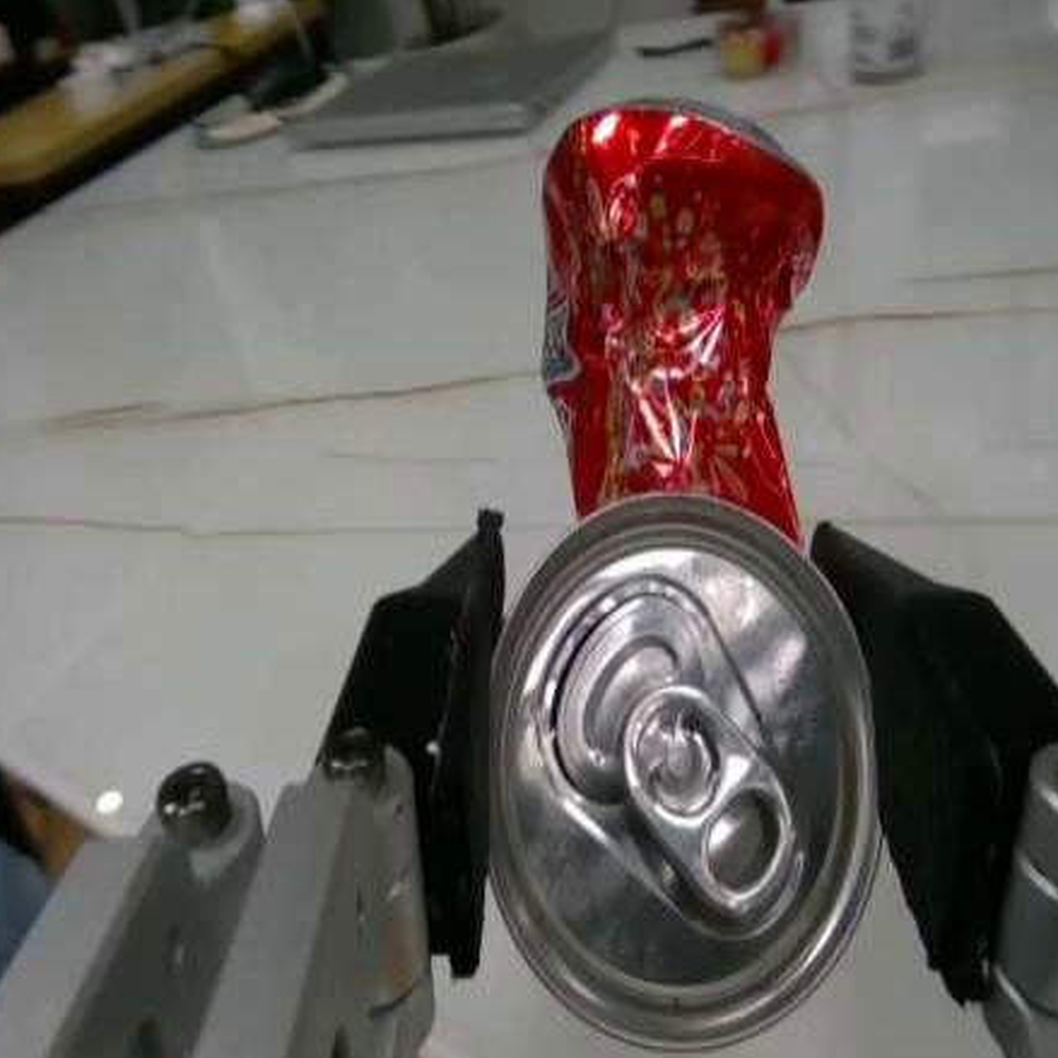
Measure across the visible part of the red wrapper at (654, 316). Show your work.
Physical size: about 4.4 cm
Endpoints: (547, 308), (773, 325)
Size in pixels = sqrt((773 - 547)^2 + (325 - 308)^2) = 227 px
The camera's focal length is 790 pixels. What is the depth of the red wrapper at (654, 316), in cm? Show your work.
Distance from the camera = focal length * physical size / size in pixels = 790 * 4.4 / 227 = 15.3 cm
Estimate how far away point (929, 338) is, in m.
0.331
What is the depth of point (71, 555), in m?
0.376
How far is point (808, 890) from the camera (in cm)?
11.3
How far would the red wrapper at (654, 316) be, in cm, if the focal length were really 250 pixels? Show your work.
Distance from the camera = focal length * physical size / size in pixels = 250 * 4.4 / 227 = 4.8 cm
